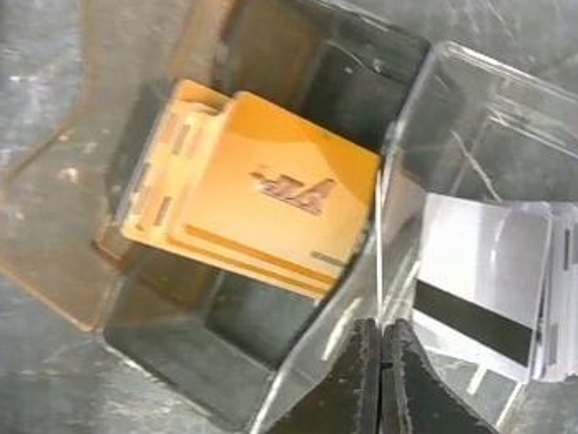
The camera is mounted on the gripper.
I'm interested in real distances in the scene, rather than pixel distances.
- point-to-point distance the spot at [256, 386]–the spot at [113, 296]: 7.8 centimetres.
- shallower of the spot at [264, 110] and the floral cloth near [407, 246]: Floral cloth not found.
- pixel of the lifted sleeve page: Not in the image.
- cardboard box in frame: N.
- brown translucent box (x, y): [47, 225]
